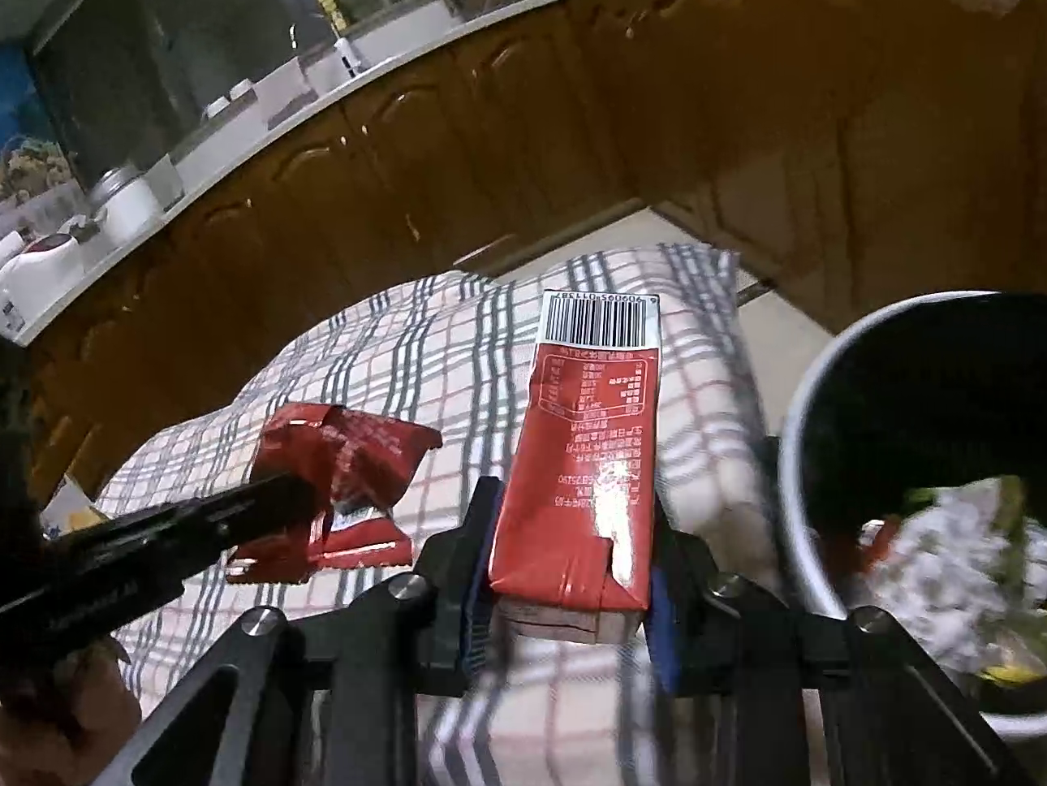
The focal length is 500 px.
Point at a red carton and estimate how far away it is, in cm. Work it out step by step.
Position in the image: (592, 462)
Opposite edges: (516, 449), (655, 455)
Size in pixels = √((655 - 516)² + (455 - 449)²) = 139 px
Physical size ≈ 3.0 cm
Depth = focal length × physical size / size in pixels = 500 × 3.0 / 139 = 10.8 cm
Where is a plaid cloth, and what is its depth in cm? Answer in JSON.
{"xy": [420, 341], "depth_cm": 40.4}
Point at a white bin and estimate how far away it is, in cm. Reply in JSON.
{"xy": [793, 454], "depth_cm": 16.5}
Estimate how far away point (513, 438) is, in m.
0.28
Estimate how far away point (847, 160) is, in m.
0.57
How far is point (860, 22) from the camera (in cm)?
39.6
